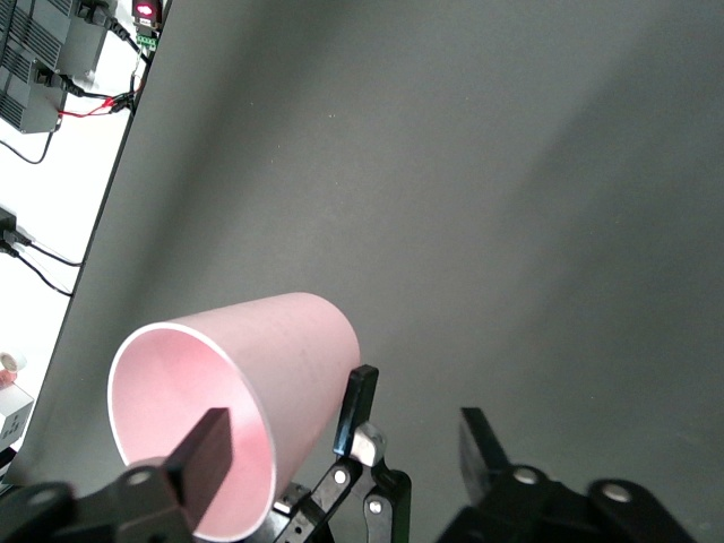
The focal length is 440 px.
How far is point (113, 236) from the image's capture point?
2.235 ft

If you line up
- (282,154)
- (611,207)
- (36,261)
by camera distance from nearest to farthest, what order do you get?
(611,207) < (282,154) < (36,261)

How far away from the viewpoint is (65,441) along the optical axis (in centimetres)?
90.7

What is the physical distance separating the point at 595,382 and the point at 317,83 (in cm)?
50.8

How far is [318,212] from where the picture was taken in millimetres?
575

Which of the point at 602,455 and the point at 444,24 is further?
the point at 602,455

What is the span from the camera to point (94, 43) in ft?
1.872

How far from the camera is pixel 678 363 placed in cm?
52.1

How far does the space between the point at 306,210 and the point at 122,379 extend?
0.423 m

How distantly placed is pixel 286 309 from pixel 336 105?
15.92 inches

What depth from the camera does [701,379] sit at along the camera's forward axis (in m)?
0.520

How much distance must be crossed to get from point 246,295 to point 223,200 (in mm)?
143

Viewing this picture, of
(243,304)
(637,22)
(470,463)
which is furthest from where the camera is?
(637,22)

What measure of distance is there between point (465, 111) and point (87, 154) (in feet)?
1.803

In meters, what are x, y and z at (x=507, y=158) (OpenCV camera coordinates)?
(0.161, -0.129, 0.494)

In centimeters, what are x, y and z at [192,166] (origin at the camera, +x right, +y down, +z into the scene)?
(-23.7, -14.7, 60.1)

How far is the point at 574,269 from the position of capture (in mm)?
516

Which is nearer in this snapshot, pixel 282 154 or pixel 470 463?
pixel 470 463

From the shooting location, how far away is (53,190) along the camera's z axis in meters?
0.689

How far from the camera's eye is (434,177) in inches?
20.46

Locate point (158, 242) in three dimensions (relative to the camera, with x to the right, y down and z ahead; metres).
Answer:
(-0.312, -0.046, 0.661)

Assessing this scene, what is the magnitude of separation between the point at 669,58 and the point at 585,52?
76mm

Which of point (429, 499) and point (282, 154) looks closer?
point (282, 154)
